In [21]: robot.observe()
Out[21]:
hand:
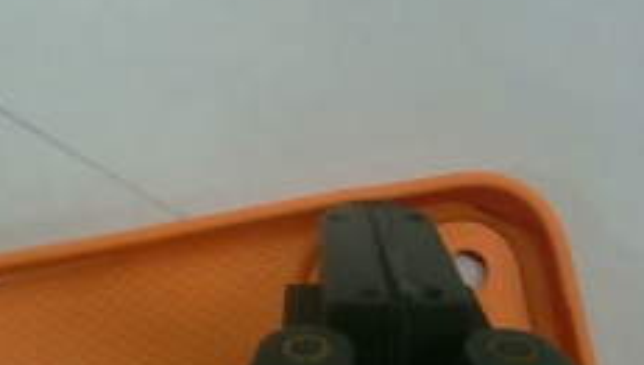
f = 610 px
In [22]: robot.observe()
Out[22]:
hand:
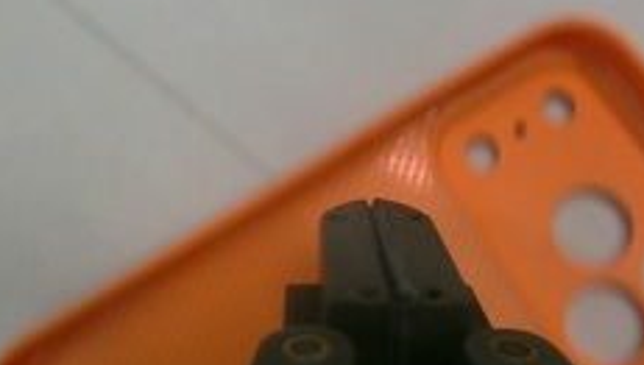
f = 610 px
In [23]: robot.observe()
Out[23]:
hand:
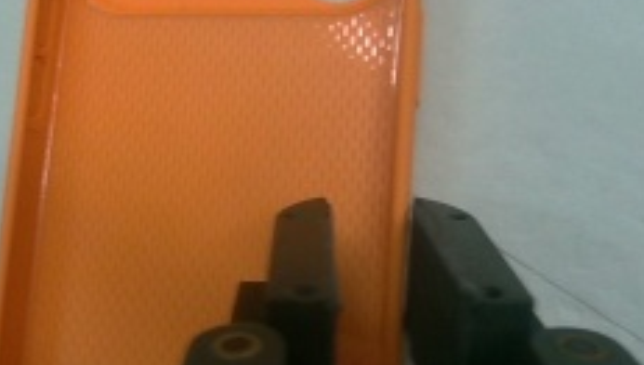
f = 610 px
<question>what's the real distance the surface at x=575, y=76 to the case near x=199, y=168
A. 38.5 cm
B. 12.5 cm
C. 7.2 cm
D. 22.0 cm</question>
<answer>C</answer>
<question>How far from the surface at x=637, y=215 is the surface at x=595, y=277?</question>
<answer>1.3 cm</answer>
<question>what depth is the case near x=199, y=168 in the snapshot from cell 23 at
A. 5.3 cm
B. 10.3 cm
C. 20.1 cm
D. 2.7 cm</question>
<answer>B</answer>
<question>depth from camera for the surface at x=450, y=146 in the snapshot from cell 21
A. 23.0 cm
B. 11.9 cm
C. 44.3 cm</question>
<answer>B</answer>
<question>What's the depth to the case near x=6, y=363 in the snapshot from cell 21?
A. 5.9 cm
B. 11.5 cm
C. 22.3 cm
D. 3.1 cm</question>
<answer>B</answer>
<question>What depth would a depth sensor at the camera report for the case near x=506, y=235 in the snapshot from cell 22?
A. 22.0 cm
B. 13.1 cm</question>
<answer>B</answer>
